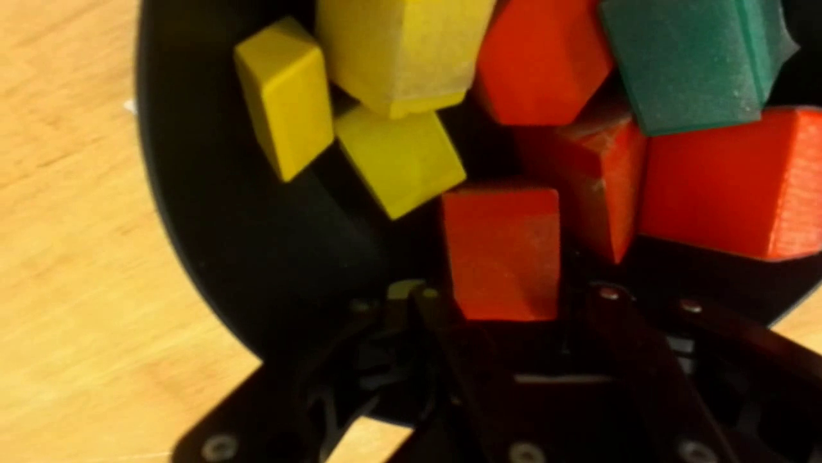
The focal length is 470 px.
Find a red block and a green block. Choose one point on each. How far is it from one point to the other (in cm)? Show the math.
Red block: at (502, 254), depth ≈ 13.6 cm
Green block: at (687, 65), depth ≈ 10.4 cm
Offset in the image plane ≈ 5.5 cm
Depth offset = 13.6 - 10.4 = 3.2 cm
Straight-line distance = sqrt(offset in the image plane^2 + depth offset^2) = sqrt(5.5^2 + 3.2^2) = 6.4 cm
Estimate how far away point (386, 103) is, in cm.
10.2
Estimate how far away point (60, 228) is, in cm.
16.2
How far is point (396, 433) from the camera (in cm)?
24.2
